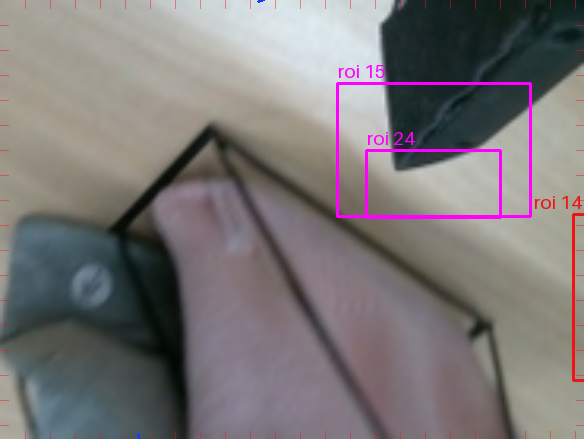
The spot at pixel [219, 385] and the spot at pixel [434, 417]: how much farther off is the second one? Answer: Just about 3.7 cm.
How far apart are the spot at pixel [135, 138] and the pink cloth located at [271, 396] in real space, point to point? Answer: Around 11.2 cm.
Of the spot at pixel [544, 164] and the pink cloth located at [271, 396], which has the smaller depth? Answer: The pink cloth located at [271, 396] is closer.
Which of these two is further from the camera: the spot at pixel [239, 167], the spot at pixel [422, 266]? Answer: The spot at pixel [422, 266].
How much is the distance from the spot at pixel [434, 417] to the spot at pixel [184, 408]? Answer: Estimated: 8.9 cm.
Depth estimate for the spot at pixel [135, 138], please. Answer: It's roughly 24.5 cm from the lens.
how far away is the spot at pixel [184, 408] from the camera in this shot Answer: Its depth is about 22.4 cm.
